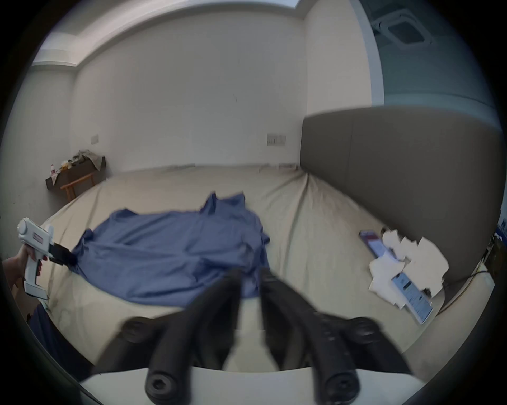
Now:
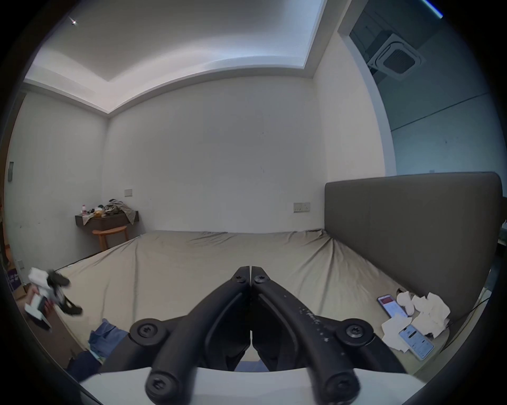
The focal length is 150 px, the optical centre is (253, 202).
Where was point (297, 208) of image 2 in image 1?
[271, 140]
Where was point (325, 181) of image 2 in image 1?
[304, 114]
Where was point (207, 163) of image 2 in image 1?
[175, 93]
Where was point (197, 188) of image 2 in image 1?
[163, 120]
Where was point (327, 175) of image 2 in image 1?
[307, 109]
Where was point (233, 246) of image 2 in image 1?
[198, 175]
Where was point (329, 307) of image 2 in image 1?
[300, 234]
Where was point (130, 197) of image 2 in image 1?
[96, 144]
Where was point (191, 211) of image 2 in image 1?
[157, 146]
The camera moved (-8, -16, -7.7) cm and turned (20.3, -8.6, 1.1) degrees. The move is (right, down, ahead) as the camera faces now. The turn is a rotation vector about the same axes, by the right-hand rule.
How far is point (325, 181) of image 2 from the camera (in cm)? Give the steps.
In image 1: (304, 114)
Lens distortion: too large to triangulate
Estimated depth ≈ 147.3 cm
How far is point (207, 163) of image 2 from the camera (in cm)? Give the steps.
In image 1: (175, 93)
Lens distortion: too large to triangulate
Estimated depth ≈ 151.0 cm
